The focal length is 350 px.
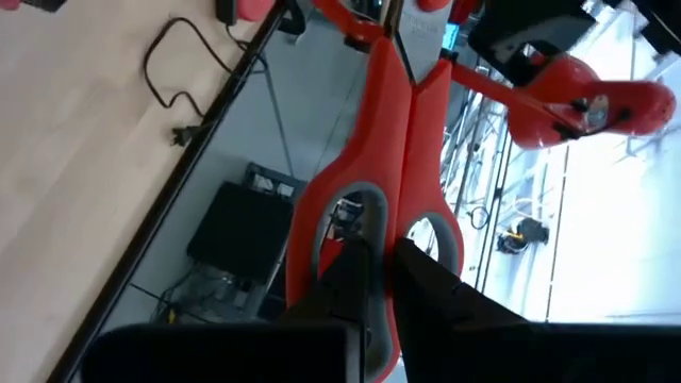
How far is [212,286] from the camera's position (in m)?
2.693

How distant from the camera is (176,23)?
0.417 m

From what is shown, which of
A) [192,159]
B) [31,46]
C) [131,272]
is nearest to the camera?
[31,46]

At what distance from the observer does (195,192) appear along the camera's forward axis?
2.246 meters

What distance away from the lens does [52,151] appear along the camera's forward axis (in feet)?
1.062

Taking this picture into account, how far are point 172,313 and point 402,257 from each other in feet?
9.382

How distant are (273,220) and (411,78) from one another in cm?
237.8

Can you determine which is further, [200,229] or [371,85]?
[200,229]

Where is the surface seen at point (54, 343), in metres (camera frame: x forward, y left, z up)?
(0.412, 0.350, -0.183)

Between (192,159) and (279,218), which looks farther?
(279,218)

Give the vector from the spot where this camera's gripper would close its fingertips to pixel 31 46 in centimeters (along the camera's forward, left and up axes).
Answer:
(16.6, 26.3, 13.7)

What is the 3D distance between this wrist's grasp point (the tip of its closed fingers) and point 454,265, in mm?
26

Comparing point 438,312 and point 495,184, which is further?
point 495,184

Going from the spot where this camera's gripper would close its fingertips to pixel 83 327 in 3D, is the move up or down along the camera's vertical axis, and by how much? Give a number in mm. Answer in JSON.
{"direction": "down", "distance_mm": 158}

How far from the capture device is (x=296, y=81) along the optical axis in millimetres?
3320

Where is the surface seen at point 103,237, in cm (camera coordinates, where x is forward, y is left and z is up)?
(43.0, 30.2, -5.7)

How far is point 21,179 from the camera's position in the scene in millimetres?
306

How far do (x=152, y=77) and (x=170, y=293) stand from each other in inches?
92.50

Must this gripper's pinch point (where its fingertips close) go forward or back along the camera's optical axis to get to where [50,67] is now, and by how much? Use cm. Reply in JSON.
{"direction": "forward", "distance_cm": 18.6}

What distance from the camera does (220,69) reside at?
544 millimetres

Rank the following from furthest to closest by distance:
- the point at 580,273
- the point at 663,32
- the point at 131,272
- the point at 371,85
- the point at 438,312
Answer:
1. the point at 580,273
2. the point at 131,272
3. the point at 663,32
4. the point at 371,85
5. the point at 438,312

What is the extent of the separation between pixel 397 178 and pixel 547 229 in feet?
12.689

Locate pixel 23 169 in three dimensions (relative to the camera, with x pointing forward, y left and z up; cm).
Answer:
(30.4, 28.6, 2.1)

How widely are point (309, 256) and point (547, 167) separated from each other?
13.694 feet

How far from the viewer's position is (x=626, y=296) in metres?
2.471

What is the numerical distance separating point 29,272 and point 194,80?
303 mm

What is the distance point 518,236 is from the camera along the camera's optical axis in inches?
138.11
